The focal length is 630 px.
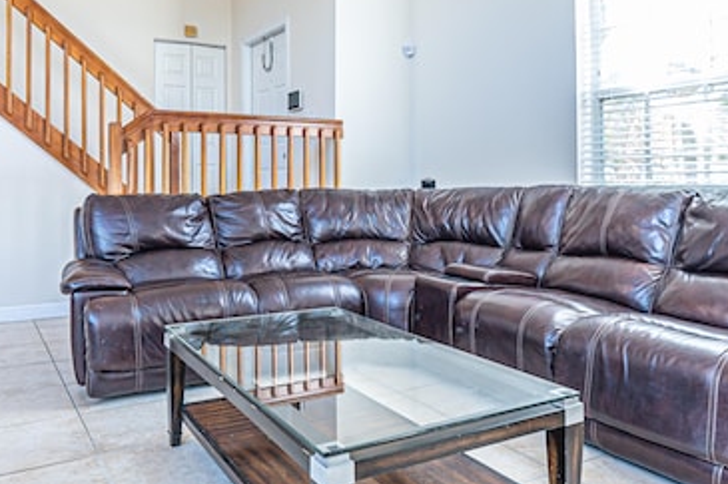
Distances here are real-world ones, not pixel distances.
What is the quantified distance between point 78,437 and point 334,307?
1225 millimetres

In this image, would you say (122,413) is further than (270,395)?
Yes

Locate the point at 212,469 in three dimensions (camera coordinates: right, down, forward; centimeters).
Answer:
(-53, 77, 223)

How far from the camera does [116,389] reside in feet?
9.25

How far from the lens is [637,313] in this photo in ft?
8.99

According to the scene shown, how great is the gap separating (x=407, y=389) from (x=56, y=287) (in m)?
3.66

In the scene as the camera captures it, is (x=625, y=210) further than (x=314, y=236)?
No

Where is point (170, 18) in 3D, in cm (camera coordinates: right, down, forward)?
(-194, -223, 597)

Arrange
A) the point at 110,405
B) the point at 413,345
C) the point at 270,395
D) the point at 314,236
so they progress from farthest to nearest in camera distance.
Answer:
the point at 314,236 → the point at 110,405 → the point at 413,345 → the point at 270,395

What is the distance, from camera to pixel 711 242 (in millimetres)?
2760

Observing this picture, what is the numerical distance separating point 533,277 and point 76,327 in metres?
2.19

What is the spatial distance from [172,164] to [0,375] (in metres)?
1.66

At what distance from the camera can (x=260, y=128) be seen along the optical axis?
4.47 m

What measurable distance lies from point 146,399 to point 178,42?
14.0 feet

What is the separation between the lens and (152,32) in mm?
5883

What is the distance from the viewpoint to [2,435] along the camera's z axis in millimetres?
2463

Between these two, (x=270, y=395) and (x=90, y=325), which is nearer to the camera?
(x=270, y=395)

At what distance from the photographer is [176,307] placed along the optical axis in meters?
2.92

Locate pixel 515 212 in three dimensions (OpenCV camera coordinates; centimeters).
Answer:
(84, -18, 363)

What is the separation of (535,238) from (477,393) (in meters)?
1.82

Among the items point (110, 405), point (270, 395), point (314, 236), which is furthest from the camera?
point (314, 236)

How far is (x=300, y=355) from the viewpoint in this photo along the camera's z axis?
89.6 inches

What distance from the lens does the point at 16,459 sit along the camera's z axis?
2264mm
